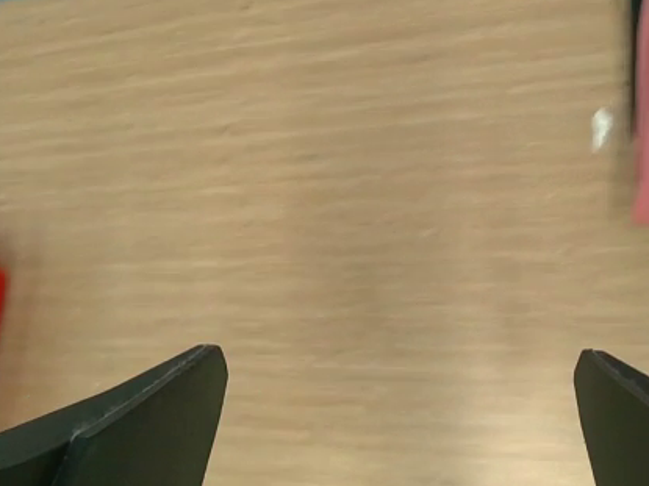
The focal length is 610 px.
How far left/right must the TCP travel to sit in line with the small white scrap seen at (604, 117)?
right 5.6 in

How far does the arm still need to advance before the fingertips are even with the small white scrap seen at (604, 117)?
11.5 in

